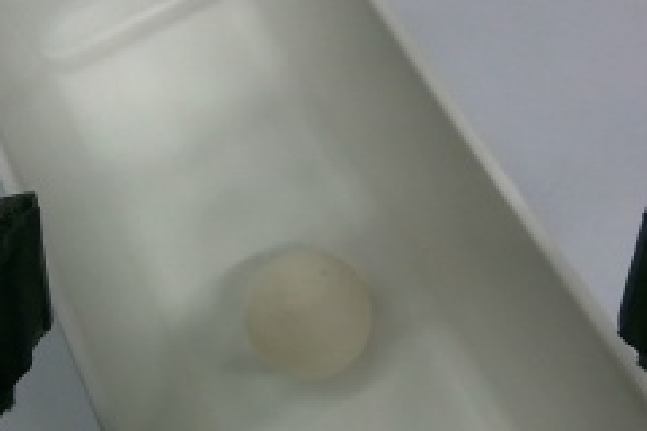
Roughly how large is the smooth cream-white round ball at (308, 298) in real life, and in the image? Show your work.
Physical size: about 4.4 cm
Edge pixels: (308, 251), (308, 378)
Size in pixels = 378 - 251 = 127 px
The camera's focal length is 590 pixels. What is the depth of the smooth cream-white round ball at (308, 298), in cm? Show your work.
Distance = focal length * physical size / size in pixels = 590 * 4.4 / 127 = 20.4 cm
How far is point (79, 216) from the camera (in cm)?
22.0
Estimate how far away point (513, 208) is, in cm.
12.0
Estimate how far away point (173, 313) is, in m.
0.21
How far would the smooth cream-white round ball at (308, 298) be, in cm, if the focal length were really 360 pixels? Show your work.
Distance = focal length * physical size / size in pixels = 360 * 4.4 / 127 = 12.5 cm
